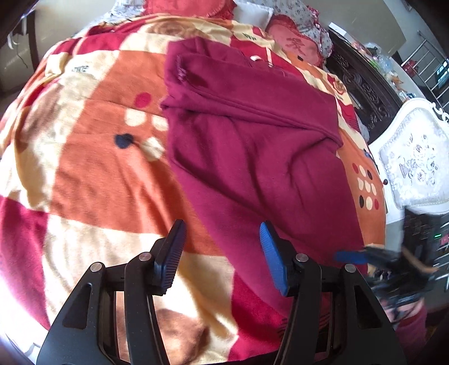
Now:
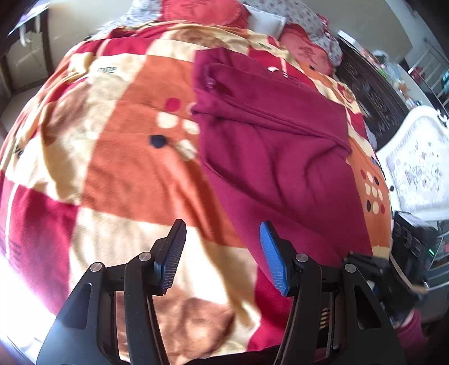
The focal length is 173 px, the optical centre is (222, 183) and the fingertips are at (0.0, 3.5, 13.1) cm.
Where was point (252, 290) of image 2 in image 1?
[228, 301]
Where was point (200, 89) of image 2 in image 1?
[171, 82]
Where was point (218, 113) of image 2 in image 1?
[190, 106]
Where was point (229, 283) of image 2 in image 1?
[200, 295]
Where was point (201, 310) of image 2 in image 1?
[173, 322]
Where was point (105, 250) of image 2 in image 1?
[74, 258]
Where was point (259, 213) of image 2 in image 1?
[236, 215]
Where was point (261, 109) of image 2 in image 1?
[239, 100]
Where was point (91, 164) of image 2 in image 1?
[59, 170]
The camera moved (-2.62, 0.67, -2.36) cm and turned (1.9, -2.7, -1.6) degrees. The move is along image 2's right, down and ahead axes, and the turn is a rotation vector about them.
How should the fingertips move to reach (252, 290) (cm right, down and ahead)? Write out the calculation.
In image 1: (228, 301)
Lens distortion: too large to triangulate
Estimated depth ~ 18.0 cm
Right of the camera ~ 3.6 cm
Down from the camera ~ 13.1 cm
From the fingertips = (right, down, depth) - fingertips = (3.6, 13.1, 18.0) - (0.0, 3.5, 13.1) = (3.6, 9.6, 4.9) cm
Between the fingers? no
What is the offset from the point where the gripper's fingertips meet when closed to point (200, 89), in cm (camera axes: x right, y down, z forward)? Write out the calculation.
In image 1: (171, 82)
Lens distortion: too large to triangulate
Estimated depth ~ 25.5 cm
Right of the camera ~ -3.6 cm
Down from the camera ~ -15.5 cm
From the fingertips = (right, down, depth) - fingertips = (-3.6, -15.5, 25.5) - (0.0, 3.5, 13.1) = (-3.6, -19.0, 12.4) cm
Between the fingers? no
